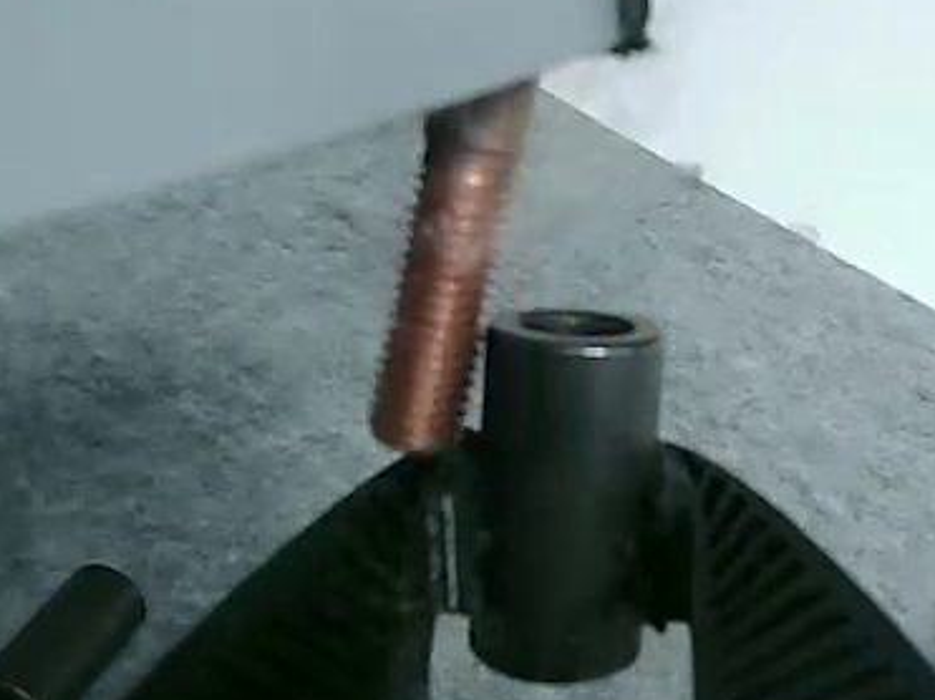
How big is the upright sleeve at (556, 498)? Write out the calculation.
Physical span ≈ 4.0 cm
Edge pixels: (538, 680), (575, 312)
Span in pixels = sqrt((575 - 538)^2 + (680 - 312)^2) = 370 px
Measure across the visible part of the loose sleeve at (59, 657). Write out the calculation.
Physical span ≈ 1.8 cm
Edge pixels: (26, 625), (89, 686)
Span in pixels = sqrt((89 - 26)^2 + (686 - 625)^2) = 88 px
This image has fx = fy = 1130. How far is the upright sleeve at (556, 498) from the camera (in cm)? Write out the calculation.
Depth = focal length * physical span / span in pixels = 1130 * 4.0 / 370 = 12.2 cm
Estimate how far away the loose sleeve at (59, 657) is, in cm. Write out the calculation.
Depth = focal length * physical span / span in pixels = 1130 * 1.8 / 88 = 23.1 cm
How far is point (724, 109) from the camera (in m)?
0.526
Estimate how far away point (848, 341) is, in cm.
45.5
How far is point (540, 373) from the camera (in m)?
0.118
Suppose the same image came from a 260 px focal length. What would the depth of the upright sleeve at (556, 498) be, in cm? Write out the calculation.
Depth = focal length * physical span / span in pixels = 260 * 4.0 / 370 = 2.8 cm
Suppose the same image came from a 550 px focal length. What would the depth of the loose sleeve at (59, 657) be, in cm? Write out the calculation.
Depth = focal length * physical span / span in pixels = 550 * 1.8 / 88 = 11.2 cm
